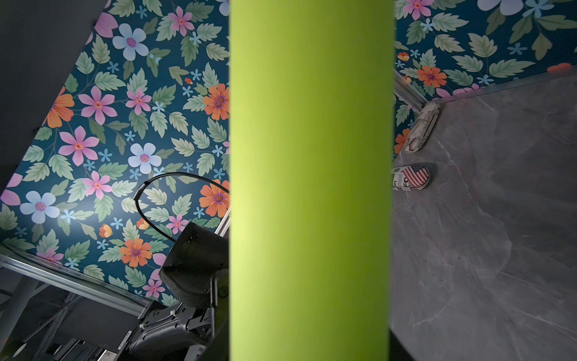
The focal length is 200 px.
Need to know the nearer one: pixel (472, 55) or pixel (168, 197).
Pixel (472, 55)
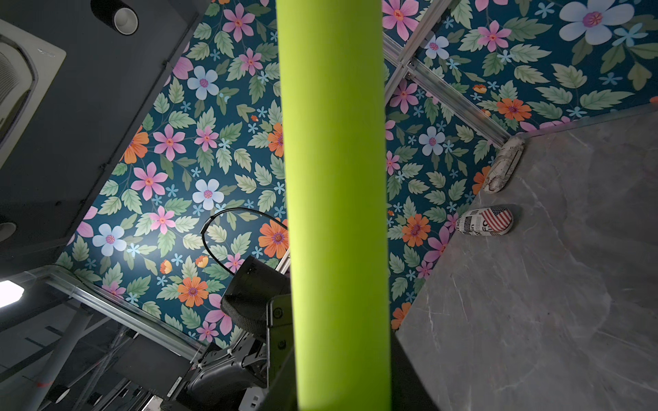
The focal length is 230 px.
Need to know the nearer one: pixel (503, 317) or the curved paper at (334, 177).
The curved paper at (334, 177)
